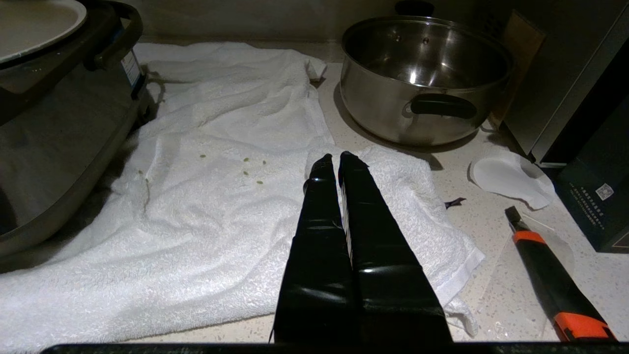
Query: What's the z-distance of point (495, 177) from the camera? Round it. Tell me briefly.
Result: Its depth is about 44 cm.
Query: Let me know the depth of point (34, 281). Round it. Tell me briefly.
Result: Depth: 31 cm.
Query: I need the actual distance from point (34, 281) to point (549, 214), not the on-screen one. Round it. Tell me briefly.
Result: Estimated: 59 cm.
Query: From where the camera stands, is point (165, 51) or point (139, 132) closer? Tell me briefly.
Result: Closer: point (139, 132)
